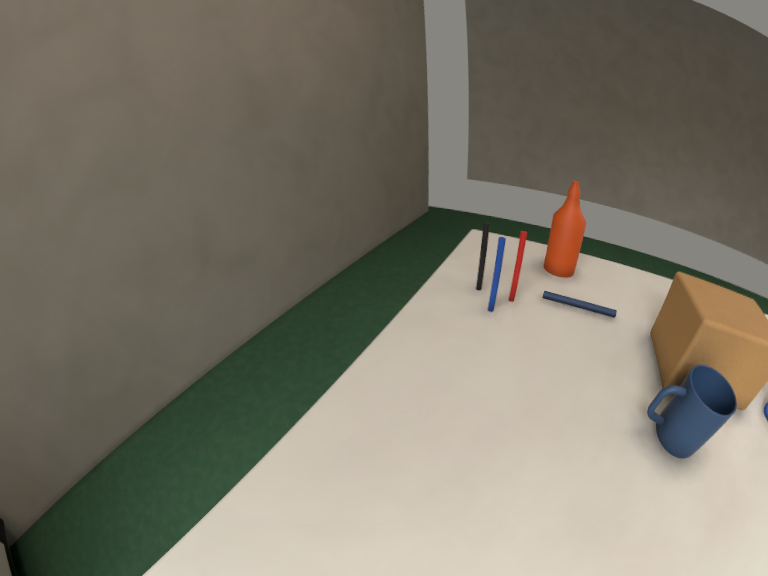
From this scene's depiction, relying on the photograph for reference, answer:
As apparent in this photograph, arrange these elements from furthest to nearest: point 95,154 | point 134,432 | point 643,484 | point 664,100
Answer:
point 664,100 > point 134,432 > point 95,154 > point 643,484

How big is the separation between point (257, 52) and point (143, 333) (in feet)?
4.875

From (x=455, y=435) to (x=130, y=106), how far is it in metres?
1.460

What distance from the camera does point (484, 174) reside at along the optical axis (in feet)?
16.277

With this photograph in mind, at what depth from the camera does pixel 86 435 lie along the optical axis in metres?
0.779

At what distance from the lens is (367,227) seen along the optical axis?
248.1 cm

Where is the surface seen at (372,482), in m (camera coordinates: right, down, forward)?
(-0.012, 0.205, 0.274)

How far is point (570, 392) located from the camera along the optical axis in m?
0.349

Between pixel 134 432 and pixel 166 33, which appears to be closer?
pixel 166 33

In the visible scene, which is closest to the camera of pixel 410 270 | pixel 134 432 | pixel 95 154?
pixel 95 154

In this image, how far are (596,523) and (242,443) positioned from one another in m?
1.272

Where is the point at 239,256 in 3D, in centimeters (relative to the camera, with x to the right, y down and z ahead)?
(-76.4, -16.7, 147.0)

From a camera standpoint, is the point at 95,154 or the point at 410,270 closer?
the point at 95,154

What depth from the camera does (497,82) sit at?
398.5 centimetres

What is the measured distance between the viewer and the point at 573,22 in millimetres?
2740

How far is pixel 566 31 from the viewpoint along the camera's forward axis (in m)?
2.897

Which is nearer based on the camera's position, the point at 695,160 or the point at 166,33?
the point at 166,33

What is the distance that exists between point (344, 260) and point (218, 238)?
111.4 centimetres

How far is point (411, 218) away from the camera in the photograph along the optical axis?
3172 millimetres

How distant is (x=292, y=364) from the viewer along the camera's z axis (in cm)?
148.3

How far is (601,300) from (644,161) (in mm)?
5064

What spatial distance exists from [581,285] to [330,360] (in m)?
1.231

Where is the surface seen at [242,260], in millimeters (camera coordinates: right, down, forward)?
(-757, -147, 1494)
